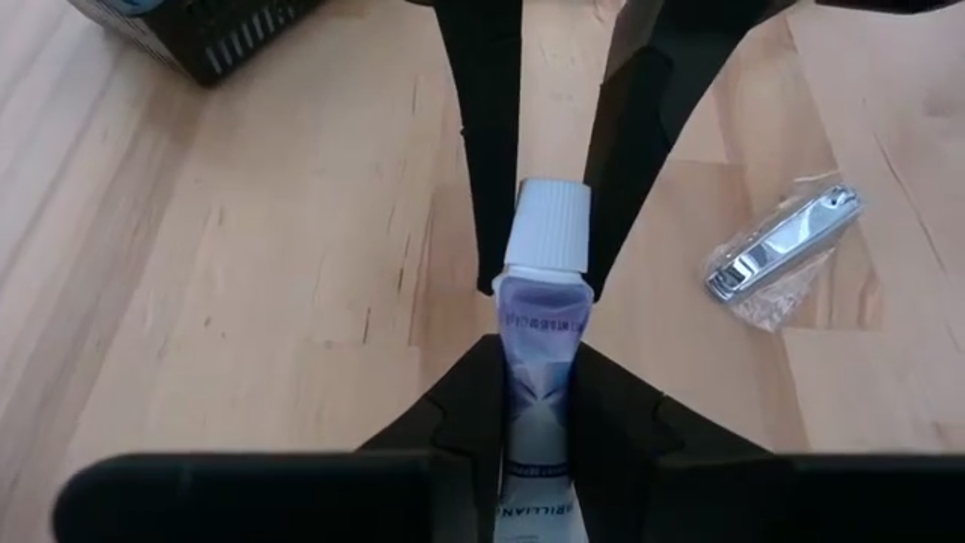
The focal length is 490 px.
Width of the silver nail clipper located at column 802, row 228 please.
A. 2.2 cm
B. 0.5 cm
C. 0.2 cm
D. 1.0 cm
A.
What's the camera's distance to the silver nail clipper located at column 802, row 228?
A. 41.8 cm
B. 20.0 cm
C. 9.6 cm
B.
